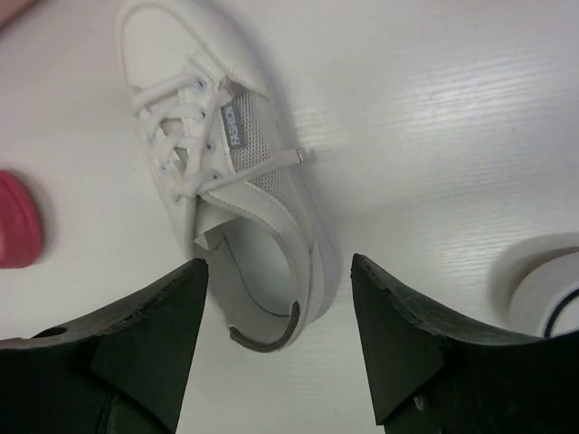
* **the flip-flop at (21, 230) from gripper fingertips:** 25.1 centimeters
